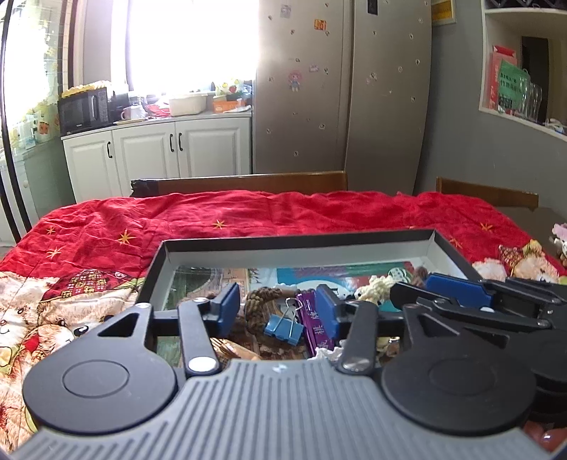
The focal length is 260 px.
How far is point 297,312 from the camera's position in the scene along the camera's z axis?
19.8 centimetres

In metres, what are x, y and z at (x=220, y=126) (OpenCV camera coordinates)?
(-0.357, -0.585, 1.458)

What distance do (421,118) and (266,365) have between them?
4.925 ft

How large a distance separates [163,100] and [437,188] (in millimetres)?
1755

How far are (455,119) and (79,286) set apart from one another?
151.3cm

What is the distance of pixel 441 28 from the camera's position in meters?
0.943

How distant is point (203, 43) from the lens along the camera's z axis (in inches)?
61.51

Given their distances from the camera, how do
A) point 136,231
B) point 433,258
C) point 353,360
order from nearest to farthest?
point 353,360 → point 433,258 → point 136,231

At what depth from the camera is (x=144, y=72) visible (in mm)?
1592

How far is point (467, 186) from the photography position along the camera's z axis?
594 millimetres

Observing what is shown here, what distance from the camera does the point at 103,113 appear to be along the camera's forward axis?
1.296 m

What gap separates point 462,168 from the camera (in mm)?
1059

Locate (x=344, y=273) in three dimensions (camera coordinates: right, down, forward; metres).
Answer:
(0.066, 0.051, 0.267)

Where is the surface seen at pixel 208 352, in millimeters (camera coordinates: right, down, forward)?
(-20, 36, 66)

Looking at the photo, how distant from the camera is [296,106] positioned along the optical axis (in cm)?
112.3

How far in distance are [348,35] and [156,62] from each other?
4.770 feet

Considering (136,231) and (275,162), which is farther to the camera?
(275,162)

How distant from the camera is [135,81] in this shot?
1604mm

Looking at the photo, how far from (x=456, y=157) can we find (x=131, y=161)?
1.897 m

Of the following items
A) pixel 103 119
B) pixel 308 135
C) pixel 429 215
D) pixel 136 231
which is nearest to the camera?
pixel 136 231

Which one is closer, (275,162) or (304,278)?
(304,278)

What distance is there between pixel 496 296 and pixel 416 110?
136.4 centimetres

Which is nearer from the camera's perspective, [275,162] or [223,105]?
[275,162]
